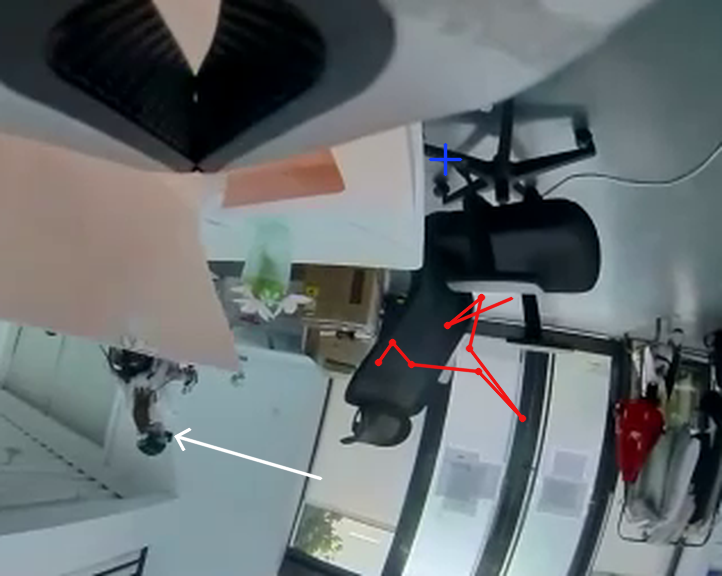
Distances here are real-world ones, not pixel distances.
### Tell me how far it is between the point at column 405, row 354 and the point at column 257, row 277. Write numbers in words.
seventy-six centimetres

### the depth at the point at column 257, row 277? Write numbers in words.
fifty-one centimetres

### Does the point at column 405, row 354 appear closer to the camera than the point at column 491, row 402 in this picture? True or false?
true

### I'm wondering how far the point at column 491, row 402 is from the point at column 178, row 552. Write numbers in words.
three hundred ten centimetres

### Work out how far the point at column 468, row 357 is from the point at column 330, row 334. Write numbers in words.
one hundred twenty-six centimetres

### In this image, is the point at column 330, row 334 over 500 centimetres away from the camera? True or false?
false

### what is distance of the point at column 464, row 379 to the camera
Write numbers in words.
two hundred ninety-seven centimetres

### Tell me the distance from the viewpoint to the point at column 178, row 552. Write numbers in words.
two hundred twenty-six centimetres

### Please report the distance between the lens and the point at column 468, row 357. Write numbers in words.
three hundred four centimetres

